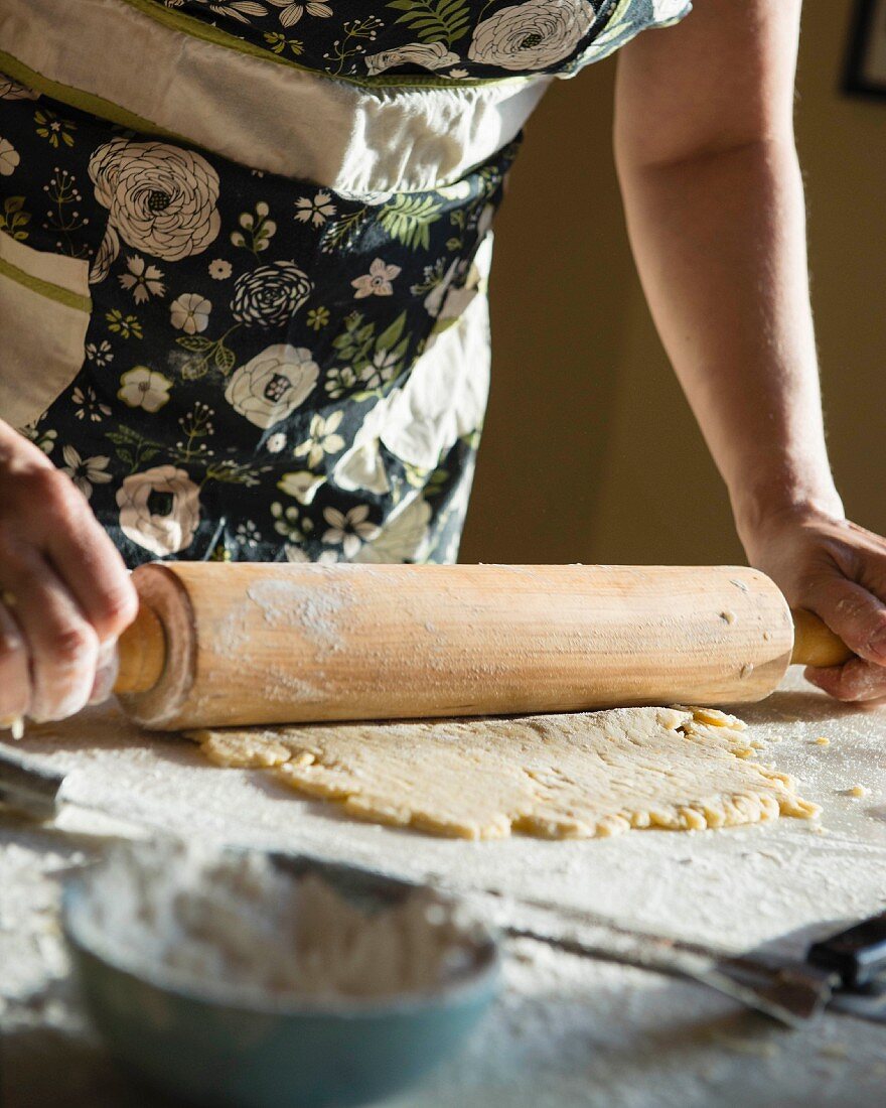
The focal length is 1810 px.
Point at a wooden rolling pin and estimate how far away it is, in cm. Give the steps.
Pixel: (454, 640)
Edges: (122, 651), (831, 634)
Span in the image = sqrt((831 - 122)^2 + (651 - 634)^2) = 709 px
True span: about 29.3 cm
Distance = focal length * true span / span in the image = 1810 * 29.3 / 709 = 74.8 cm
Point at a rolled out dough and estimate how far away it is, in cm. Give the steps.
Pixel: (527, 771)
Edges: (207, 756), (815, 806)
Span in the image = sqrt((815 - 207)^2 + (806 - 756)^2) = 610 px
True span: about 23.6 cm
Distance = focal length * true span / span in the image = 1810 * 23.6 / 610 = 70.0 cm
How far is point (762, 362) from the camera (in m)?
0.994
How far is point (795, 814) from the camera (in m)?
0.704
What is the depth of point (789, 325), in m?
1.009
